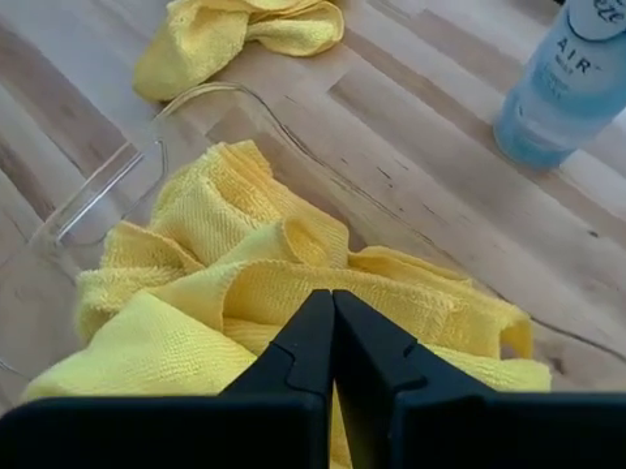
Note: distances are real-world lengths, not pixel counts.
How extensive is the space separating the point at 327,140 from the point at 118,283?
0.608 ft

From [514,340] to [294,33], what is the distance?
274 mm

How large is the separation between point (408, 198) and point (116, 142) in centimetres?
22.9

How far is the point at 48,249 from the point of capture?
0.992 feet

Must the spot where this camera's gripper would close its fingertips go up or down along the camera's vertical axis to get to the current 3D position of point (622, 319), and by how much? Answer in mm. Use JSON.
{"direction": "down", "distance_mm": 34}

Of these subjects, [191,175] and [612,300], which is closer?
[191,175]

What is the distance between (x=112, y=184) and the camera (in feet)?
1.037

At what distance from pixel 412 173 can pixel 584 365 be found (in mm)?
161

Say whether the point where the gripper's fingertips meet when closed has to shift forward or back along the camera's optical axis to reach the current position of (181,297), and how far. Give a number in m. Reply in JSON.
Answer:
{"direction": "forward", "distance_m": 0.066}

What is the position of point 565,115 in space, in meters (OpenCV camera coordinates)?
(0.142, -0.067, 0.244)

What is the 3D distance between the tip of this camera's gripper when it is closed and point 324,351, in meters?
0.038

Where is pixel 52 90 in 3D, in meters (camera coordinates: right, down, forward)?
(-0.220, -0.122, 0.346)

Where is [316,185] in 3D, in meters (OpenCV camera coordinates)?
(0.002, -0.035, 0.308)

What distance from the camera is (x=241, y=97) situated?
334mm

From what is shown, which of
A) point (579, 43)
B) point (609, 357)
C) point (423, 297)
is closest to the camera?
point (423, 297)

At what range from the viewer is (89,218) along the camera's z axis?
1.011 ft

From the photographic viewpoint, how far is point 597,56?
20.3 centimetres

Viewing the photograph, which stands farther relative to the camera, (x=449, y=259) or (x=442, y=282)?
(x=449, y=259)

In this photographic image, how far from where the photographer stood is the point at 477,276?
0.926ft

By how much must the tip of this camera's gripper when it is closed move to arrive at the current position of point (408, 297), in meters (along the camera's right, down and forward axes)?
(0.034, 0.007, 0.068)

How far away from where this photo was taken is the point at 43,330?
0.932 ft

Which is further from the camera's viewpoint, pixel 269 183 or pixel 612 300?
pixel 612 300

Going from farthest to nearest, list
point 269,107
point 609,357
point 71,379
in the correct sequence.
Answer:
1. point 269,107
2. point 609,357
3. point 71,379

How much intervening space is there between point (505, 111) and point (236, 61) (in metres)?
0.208

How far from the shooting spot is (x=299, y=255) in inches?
6.91

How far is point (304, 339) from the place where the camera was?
76mm

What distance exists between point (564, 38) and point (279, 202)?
0.537 feet
